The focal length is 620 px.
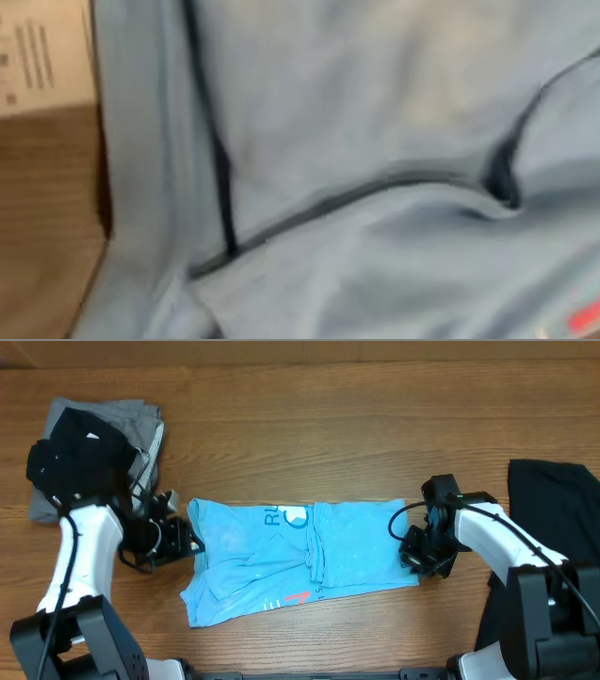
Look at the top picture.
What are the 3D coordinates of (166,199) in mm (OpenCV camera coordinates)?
(-34, 8, 162)

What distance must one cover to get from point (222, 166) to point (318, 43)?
0.041 meters

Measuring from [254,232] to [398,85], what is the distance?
58 mm

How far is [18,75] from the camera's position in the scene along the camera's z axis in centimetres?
13.5

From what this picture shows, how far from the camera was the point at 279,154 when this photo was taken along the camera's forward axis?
170 millimetres

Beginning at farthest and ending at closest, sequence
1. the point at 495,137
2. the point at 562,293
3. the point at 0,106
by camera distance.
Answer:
the point at 562,293, the point at 495,137, the point at 0,106

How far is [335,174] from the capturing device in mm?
181

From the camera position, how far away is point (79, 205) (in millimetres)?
153

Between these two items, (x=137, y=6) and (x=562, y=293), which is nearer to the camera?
(x=137, y=6)

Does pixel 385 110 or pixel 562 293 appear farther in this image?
pixel 562 293

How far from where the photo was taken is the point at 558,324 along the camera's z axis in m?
0.262

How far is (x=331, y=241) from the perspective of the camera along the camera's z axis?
0.619ft

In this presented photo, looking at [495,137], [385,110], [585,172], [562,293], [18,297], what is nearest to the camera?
[18,297]

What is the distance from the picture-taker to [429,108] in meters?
0.185

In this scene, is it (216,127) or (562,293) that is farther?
(562,293)

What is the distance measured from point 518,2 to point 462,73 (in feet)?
0.088

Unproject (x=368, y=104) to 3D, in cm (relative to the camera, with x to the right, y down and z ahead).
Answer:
(1.9, -1.8, 17.5)

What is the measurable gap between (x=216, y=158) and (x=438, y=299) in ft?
0.337

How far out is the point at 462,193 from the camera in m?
0.203

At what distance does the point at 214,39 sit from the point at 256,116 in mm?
23

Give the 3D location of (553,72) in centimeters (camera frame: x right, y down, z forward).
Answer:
(8.3, -3.2, 20.0)

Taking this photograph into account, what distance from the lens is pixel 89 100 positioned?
0.143m

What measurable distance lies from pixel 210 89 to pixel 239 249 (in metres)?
0.049
